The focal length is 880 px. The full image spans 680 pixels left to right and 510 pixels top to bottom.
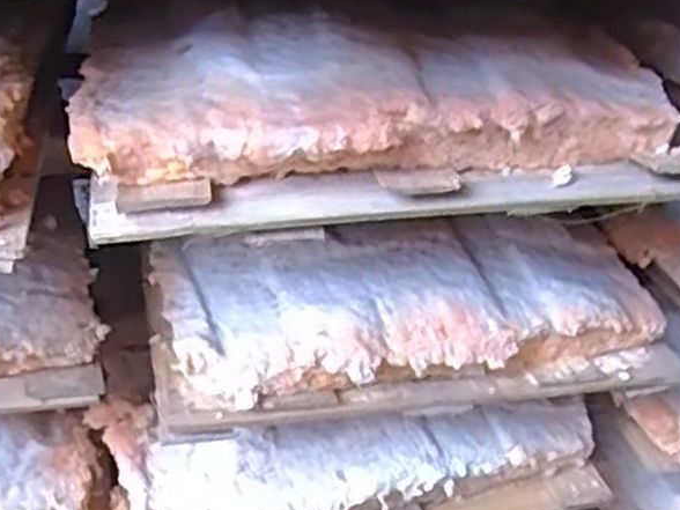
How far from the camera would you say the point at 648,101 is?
12.68 inches

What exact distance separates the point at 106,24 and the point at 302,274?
0.135m

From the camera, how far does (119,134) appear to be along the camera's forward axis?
28.8 cm

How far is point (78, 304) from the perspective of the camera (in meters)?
0.360

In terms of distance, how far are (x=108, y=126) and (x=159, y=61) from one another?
1.85 inches

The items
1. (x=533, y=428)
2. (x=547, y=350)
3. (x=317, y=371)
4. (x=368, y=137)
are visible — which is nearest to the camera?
(x=368, y=137)

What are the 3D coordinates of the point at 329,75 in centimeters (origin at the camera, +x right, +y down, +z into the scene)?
(-0.4, -6.4, 31.3)

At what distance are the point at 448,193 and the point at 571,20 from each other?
163mm

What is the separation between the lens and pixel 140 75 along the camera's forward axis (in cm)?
31.9

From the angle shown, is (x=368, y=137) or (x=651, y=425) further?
(x=651, y=425)

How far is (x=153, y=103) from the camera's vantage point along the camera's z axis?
0.301 metres

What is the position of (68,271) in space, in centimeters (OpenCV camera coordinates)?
(-11.6, 0.7, 37.8)

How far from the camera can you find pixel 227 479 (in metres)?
0.378

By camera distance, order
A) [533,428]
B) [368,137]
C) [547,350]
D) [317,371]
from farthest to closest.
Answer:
1. [533,428]
2. [547,350]
3. [317,371]
4. [368,137]

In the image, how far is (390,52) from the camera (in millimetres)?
317

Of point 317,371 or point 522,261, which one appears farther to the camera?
point 522,261

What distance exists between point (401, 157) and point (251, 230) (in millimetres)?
59

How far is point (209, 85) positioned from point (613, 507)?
32.4cm

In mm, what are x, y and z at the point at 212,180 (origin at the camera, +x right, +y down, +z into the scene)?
(-44, -25, 302)

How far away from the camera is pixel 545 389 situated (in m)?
0.367

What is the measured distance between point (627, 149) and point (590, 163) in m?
0.014

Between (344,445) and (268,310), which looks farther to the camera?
(344,445)

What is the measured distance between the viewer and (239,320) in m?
0.355
